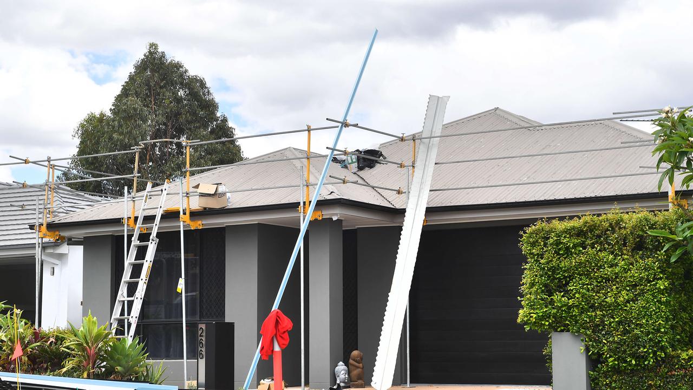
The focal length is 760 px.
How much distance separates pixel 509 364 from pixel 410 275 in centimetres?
273

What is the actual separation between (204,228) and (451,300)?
14.5 ft

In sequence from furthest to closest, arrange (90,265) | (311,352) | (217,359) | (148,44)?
(148,44) → (90,265) → (311,352) → (217,359)

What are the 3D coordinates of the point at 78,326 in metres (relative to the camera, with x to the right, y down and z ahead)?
(-5.91, 2.89, 16.72)

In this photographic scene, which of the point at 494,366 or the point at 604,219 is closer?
the point at 604,219

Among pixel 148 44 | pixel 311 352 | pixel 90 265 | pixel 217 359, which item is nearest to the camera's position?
pixel 217 359

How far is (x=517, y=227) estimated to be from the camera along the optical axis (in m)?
12.4

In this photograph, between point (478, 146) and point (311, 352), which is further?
point (478, 146)

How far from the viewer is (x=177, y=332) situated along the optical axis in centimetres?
1297

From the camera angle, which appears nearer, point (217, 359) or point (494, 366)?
point (217, 359)

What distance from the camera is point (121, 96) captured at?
3091 centimetres

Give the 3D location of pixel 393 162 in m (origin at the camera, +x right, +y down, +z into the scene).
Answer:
(0.71, -0.49, 11.48)

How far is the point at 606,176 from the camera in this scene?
10.7 metres

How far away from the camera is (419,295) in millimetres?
13117

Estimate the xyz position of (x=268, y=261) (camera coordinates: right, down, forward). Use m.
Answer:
(-1.30, 1.11, 12.61)

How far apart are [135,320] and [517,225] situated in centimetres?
616

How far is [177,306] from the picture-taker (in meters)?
13.0

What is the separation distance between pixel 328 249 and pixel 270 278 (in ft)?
4.66

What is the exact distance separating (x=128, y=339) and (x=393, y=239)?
5.14 meters

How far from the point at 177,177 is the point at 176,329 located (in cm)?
1897

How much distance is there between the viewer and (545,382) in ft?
39.4

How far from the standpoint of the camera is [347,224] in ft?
42.5

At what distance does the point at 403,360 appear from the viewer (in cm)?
1261
